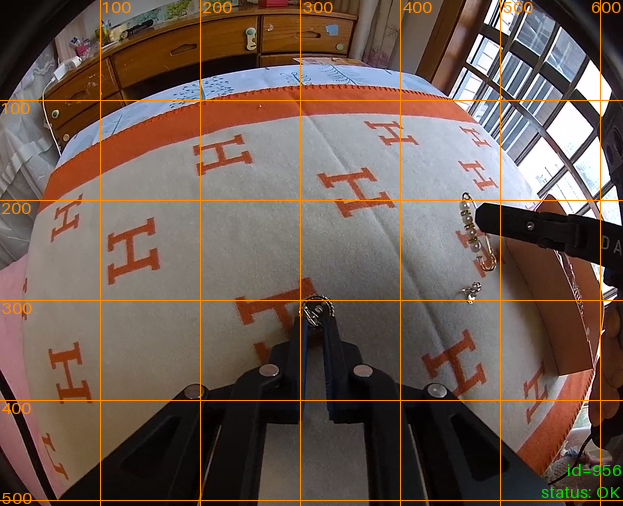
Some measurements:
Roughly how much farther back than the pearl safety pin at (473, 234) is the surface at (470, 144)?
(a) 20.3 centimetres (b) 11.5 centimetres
(b) 11.5 centimetres
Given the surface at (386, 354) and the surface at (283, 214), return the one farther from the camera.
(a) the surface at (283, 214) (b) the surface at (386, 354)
(a) the surface at (283, 214)
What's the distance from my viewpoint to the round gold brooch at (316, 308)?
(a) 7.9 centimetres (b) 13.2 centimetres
(b) 13.2 centimetres
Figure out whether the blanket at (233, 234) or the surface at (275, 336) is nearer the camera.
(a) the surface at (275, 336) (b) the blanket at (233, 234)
(a) the surface at (275, 336)
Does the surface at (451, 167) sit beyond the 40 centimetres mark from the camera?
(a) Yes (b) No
(b) No
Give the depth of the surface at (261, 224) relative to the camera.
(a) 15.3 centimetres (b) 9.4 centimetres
(a) 15.3 centimetres
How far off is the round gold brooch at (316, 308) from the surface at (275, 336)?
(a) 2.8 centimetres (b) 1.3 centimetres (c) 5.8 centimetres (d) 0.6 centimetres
(a) 2.8 centimetres
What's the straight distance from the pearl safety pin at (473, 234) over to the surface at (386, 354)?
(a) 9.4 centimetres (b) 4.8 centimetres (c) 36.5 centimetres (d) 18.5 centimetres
(a) 9.4 centimetres
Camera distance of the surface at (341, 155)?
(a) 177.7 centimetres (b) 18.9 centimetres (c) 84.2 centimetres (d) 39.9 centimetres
(b) 18.9 centimetres
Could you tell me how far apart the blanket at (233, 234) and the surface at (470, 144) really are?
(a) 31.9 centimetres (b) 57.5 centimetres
(a) 31.9 centimetres
